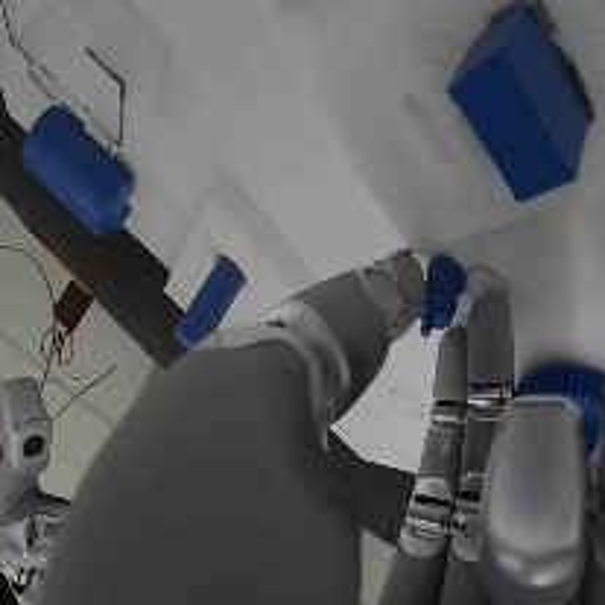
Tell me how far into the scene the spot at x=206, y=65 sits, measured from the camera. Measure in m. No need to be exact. 0.12 metres from the camera.
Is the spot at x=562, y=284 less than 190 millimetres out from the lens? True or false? true
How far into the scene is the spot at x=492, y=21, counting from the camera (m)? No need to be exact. Estimated at 0.06 metres.
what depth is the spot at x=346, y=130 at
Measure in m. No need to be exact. 0.10 metres from the camera.
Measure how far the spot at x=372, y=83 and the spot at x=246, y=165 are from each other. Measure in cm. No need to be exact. My estimate is 7 centimetres.
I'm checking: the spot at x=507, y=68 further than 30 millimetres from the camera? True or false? true
